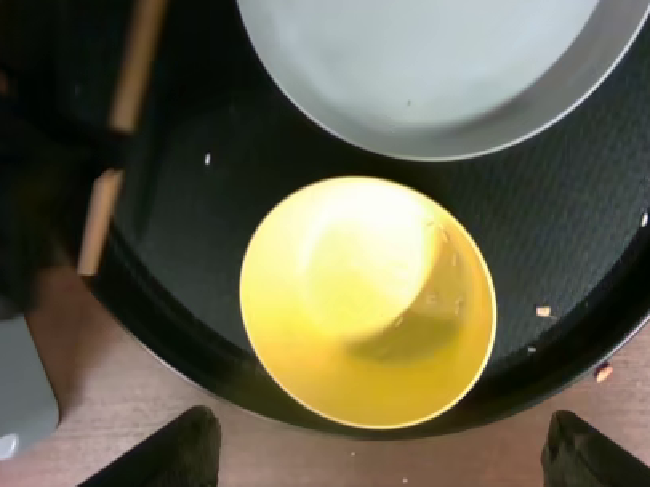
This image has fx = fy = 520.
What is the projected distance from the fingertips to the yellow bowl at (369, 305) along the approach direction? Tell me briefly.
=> Something like 6.8 inches.
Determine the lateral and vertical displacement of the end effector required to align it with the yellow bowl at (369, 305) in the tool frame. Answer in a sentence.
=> You'd move 0.2 inches to the left and 3.0 inches down.
